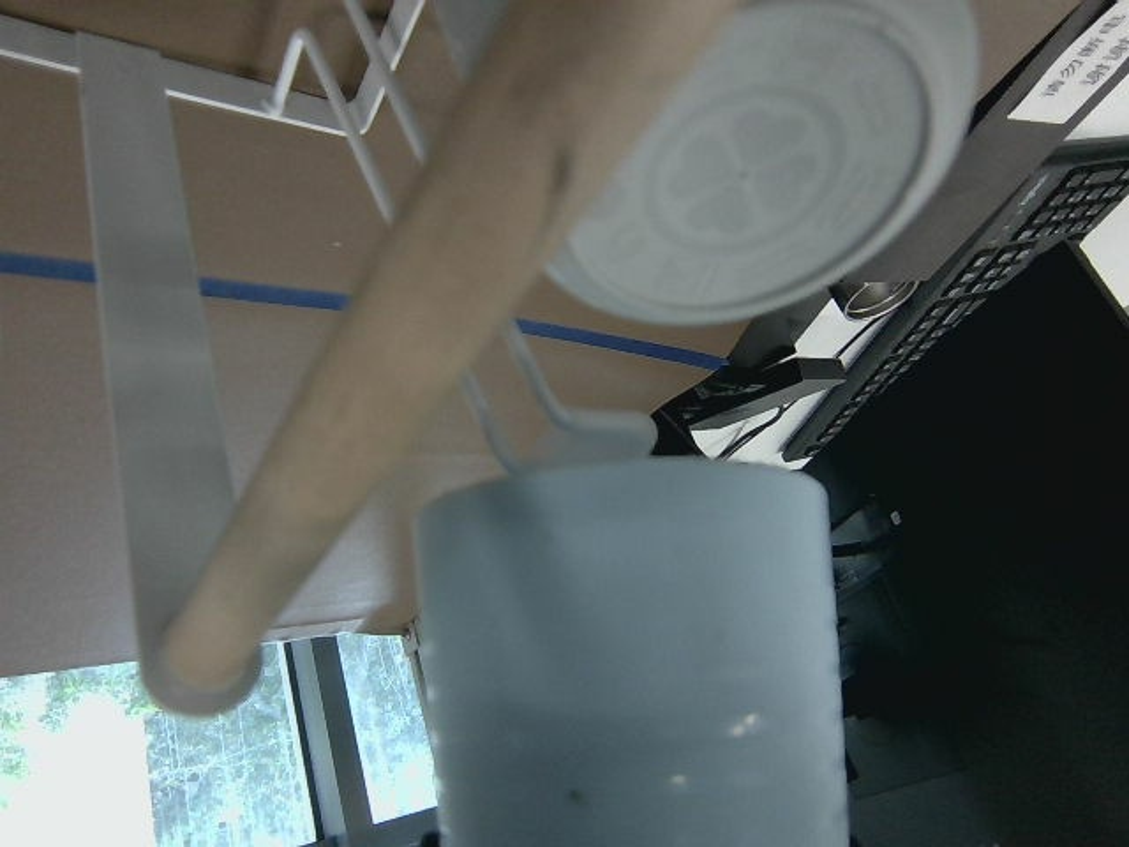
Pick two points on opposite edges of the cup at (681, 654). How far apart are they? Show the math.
Physical size ≈ 5.9 cm
Edges: (424, 668), (837, 647)
Size in the image = √((837 − 424)² + (668 − 647)²) = 414 px
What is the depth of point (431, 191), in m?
0.065
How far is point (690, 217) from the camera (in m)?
0.101
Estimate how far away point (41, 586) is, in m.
0.451
